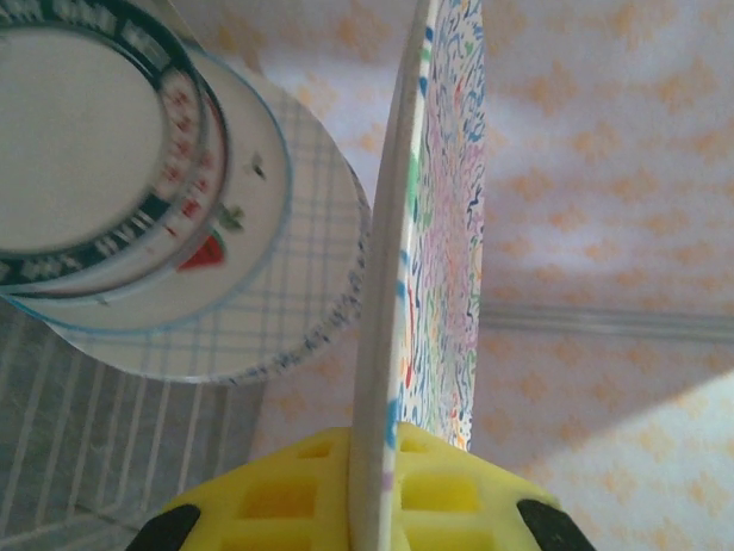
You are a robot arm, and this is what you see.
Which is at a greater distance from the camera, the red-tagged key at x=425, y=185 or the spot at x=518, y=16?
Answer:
can't see any red-tagged key
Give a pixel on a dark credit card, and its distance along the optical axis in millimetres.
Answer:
no dark credit card in view
Can you see the white red-fruit plate?
Answer:
yes
Give the pixel coordinates of a dark-rimmed plate.
Answer:
x=74, y=131
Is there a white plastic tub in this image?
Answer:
no
